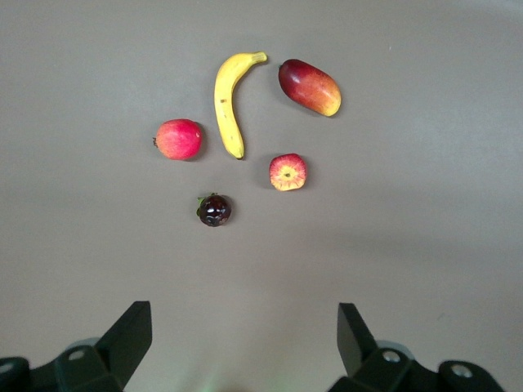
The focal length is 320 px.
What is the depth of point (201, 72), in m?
0.585
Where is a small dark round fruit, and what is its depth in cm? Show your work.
Position in the image: (215, 210)
Opposite edges: (198, 206), (230, 214)
Size in pixels = √((230 - 198)² + (214 - 206)²) = 33 px
True size ≈ 6.0 cm
Depth = focal length · true size / size in pixels = 320 · 6.0 / 33 = 58.2 cm
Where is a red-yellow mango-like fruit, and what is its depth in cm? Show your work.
Position in the image: (310, 87)
Opposite edges: (279, 70), (341, 104)
Size in pixels = √((341 - 279)² + (104 - 70)²) = 71 px
True size ≈ 11.9 cm
Depth = focal length · true size / size in pixels = 320 · 11.9 / 71 = 53.6 cm
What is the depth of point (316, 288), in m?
0.646
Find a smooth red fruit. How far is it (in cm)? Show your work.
Position in the image: (180, 139)
Opposite edges: (155, 139), (202, 139)
Size in pixels = 202 - 155 = 47 px
True size ≈ 8.0 cm
Depth = focal length · true size / size in pixels = 320 · 8.0 / 47 = 54.5 cm
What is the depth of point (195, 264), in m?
0.657
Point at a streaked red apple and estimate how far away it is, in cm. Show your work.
Position in the image: (288, 173)
Opposite edges: (269, 172), (306, 172)
Size in pixels = 306 - 269 = 37 px
True size ≈ 6.5 cm
Depth = focal length · true size / size in pixels = 320 · 6.5 / 37 = 56.2 cm
